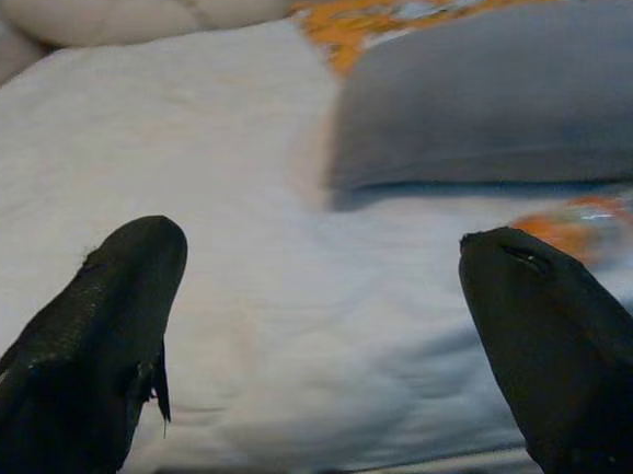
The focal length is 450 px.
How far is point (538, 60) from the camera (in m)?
0.401
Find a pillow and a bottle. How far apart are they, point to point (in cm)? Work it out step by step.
Pillow: at (509, 95), depth ~ 39.9 cm
Bottle: at (590, 228), depth ~ 34.4 cm
Difference across the image ~ 12.2 cm
Depth difference = 39.9 - 34.4 = 5.5 cm
Straight-line distance = sqrt(difference across the image**2 + depth difference**2) = sqrt(12.2**2 + 5.5**2) = 13.4 cm
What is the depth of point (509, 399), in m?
0.083
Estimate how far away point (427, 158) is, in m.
0.432
